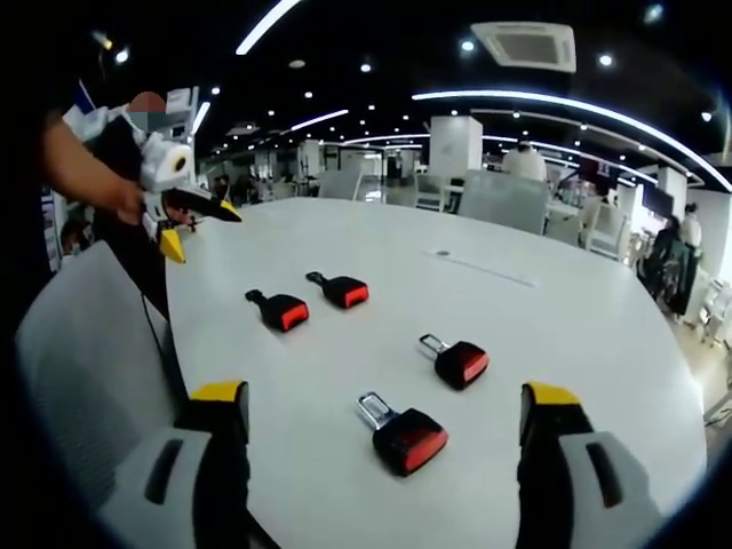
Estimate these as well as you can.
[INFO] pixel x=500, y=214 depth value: 101 cm
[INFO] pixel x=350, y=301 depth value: 37 cm
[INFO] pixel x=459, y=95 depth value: 352 cm
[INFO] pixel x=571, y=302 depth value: 39 cm
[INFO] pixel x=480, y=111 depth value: 400 cm
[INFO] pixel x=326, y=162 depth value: 582 cm
